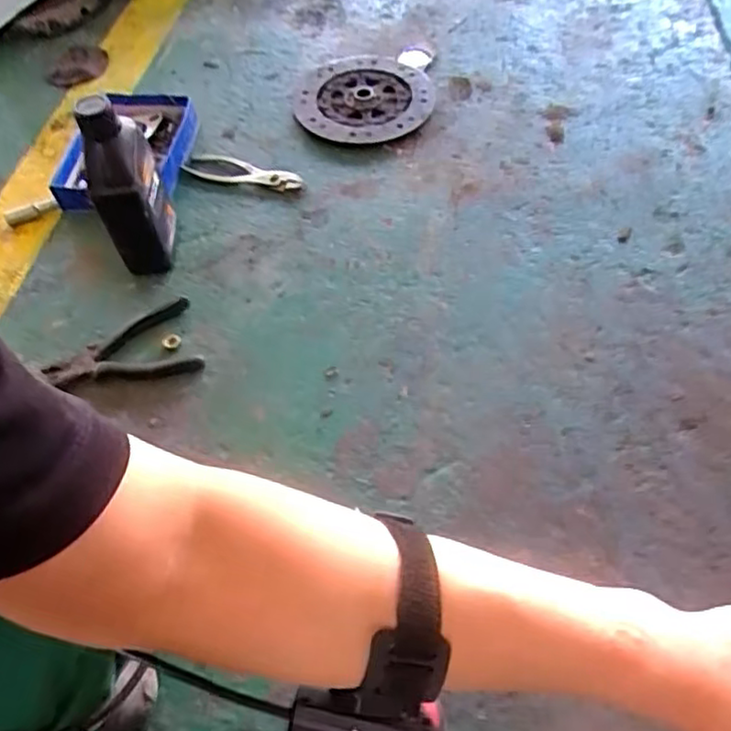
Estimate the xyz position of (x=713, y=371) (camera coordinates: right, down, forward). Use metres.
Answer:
(0.413, 0.008, 0.761)

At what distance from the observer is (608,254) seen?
2.833 feet

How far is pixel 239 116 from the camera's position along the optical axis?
1.031m

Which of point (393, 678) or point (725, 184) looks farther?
point (725, 184)

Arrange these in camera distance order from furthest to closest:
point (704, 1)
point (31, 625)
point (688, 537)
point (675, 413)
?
point (704, 1), point (675, 413), point (688, 537), point (31, 625)

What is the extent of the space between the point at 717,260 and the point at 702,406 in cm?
24.2

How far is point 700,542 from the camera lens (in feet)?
2.104

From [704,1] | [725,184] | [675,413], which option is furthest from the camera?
[704,1]

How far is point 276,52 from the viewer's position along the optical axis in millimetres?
1112

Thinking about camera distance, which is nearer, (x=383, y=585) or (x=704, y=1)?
(x=383, y=585)

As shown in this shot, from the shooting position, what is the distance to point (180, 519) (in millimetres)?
281

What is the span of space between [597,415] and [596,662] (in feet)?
1.550

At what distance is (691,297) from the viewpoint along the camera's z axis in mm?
824

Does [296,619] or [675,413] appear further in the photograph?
[675,413]

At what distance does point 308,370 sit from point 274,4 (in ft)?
2.551

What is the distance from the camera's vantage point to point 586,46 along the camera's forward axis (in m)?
1.169

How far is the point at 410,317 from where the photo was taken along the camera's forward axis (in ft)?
2.711

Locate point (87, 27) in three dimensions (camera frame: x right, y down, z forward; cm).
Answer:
(-49.6, -60.3, 116.0)

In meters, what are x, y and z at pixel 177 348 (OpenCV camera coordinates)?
(-0.227, -0.020, 0.794)

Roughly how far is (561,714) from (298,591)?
1.332 feet

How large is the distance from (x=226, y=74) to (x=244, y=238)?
1.225 ft

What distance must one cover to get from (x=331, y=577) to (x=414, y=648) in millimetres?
49

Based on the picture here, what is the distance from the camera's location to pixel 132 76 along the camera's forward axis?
1.175 m
